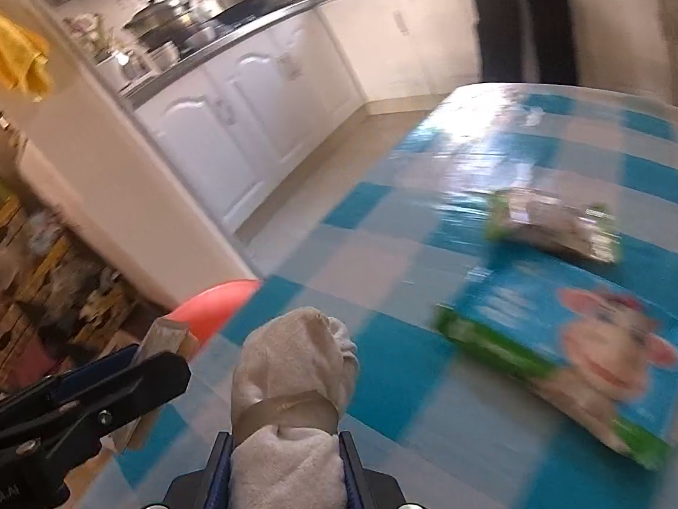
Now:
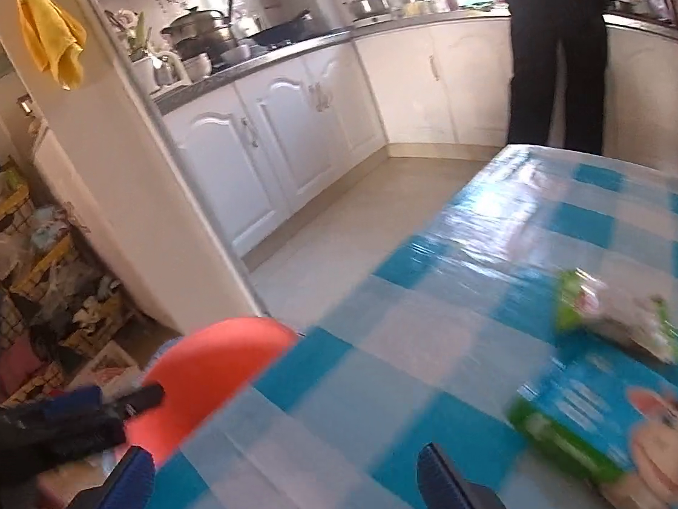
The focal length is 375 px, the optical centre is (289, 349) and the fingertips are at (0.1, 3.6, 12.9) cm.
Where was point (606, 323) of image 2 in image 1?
[529, 230]
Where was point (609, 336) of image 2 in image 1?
[535, 242]
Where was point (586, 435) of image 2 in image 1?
[511, 335]
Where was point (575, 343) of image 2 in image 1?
[502, 253]
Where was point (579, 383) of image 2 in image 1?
[503, 288]
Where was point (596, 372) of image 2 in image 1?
[522, 277]
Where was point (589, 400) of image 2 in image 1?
[515, 302]
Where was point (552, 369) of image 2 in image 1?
[476, 279]
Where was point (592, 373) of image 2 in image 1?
[518, 278]
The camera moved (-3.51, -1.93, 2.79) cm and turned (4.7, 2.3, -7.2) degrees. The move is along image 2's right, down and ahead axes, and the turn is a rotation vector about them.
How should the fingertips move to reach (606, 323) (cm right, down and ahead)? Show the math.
Match in image 1: (529, 230)
Lens distortion: too large to triangulate
Depth ≈ 13.8 cm
Right of the camera ≈ 16.0 cm
Down from the camera ≈ -1.3 cm
From the fingertips = (right, down, depth) - fingertips = (16.0, -1.3, 13.8) - (0.1, 3.6, 12.9) = (15.9, -4.9, 0.9) cm
If I closed now, would that point be between the fingertips? no
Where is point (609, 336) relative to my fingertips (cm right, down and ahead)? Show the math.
Match in image 1: (535, 242)
Lens distortion: too large to triangulate
Depth ≈ 13.7 cm
Right of the camera ≈ 16.1 cm
Down from the camera ≈ -0.7 cm
From the fingertips = (right, down, depth) - fingertips = (16.1, -0.7, 13.7) - (0.1, 3.6, 12.9) = (16.0, -4.3, 0.8) cm
If I closed now, would that point be between the fingertips? no
